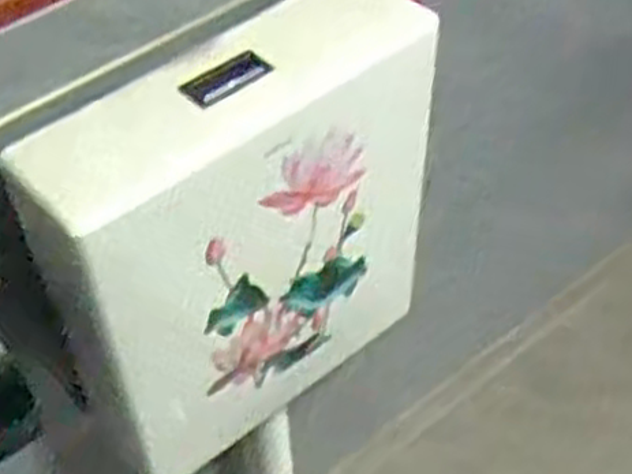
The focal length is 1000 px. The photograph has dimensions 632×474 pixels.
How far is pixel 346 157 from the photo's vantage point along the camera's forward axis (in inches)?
33.36

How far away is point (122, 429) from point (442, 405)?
77.8cm

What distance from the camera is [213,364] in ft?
2.997

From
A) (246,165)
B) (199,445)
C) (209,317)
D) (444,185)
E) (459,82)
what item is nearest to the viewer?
(246,165)

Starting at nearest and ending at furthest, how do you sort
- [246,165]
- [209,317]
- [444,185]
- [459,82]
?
[246,165]
[209,317]
[459,82]
[444,185]

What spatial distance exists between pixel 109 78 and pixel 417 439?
957 mm

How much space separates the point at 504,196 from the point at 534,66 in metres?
0.238

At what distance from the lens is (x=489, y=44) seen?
1.341 m

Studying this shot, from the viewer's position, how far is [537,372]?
1.659 metres

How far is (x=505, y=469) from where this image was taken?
1548 millimetres

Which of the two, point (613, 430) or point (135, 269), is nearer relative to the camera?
point (135, 269)

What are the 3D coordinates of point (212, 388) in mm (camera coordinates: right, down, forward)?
(-98, 142, 934)

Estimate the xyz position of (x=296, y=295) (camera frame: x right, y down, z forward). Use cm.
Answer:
(-1.8, 5.5, 93.1)

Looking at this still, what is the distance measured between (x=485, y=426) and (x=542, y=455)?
0.099 m

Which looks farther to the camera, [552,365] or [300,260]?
[552,365]

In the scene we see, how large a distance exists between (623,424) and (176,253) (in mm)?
920

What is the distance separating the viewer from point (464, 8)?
126.6 cm

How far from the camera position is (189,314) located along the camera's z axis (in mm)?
856

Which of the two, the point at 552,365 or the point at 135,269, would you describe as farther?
the point at 552,365

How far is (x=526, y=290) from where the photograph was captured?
65.26 inches

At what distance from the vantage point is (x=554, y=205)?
5.278 ft

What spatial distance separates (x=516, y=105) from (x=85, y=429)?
0.804 meters

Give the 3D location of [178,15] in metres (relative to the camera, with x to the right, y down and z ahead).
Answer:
(-0.133, -0.213, 0.947)
